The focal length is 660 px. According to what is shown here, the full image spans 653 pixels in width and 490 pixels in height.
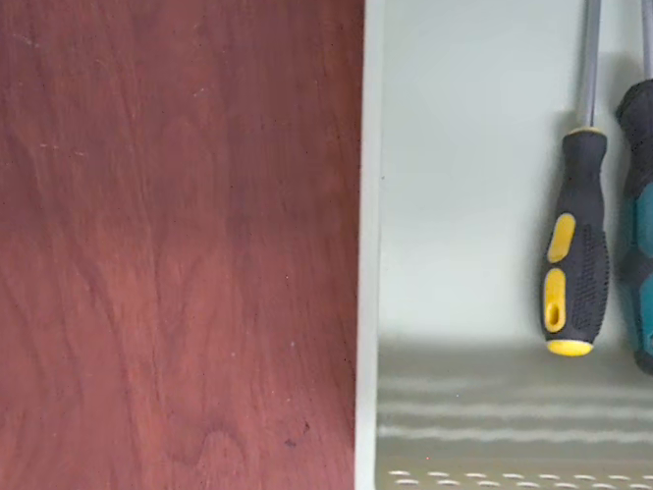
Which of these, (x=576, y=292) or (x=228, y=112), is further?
(x=228, y=112)

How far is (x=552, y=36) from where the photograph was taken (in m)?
0.290

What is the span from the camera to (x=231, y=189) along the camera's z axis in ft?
0.899

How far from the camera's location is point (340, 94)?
0.283 m

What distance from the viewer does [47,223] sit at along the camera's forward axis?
26.8 cm

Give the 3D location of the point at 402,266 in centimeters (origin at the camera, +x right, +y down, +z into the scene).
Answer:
(3.2, 1.0, 27.0)

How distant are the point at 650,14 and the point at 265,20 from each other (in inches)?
6.33

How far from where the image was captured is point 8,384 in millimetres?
258

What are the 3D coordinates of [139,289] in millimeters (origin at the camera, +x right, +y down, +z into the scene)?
(-70, 18, 266)

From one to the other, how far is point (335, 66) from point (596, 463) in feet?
0.617

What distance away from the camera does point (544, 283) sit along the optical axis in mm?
257

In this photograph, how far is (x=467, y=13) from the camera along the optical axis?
289 millimetres

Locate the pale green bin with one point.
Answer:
[479,75]

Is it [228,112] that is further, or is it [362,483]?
[228,112]

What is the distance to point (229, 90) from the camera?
11.05 inches

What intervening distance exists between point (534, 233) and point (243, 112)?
0.416 feet

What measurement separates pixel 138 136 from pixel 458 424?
0.164m

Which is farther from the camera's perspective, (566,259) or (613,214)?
(613,214)
